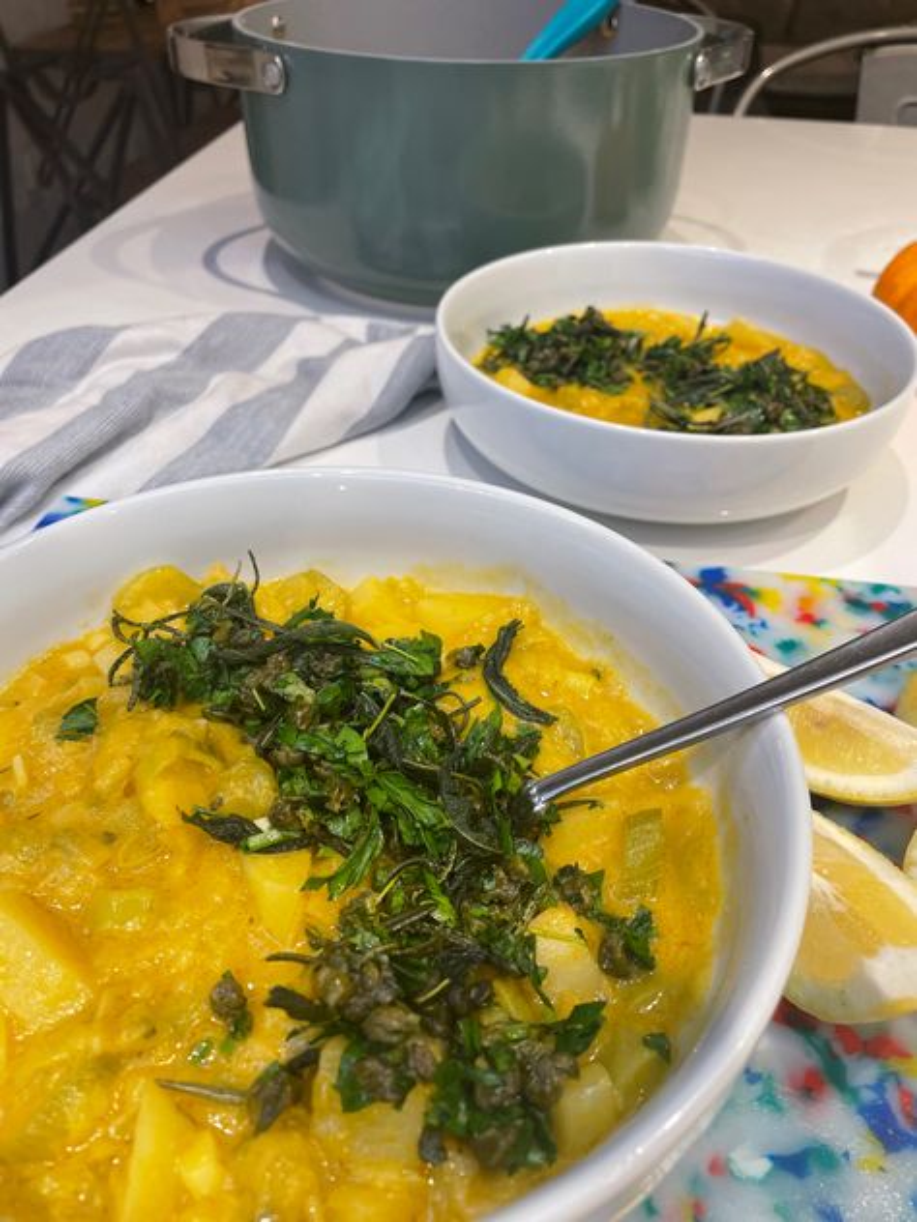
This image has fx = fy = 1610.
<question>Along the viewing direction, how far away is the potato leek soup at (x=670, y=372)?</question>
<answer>Roughly 609 mm</answer>
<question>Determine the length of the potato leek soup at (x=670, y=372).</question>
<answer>Roughly 146 mm</answer>
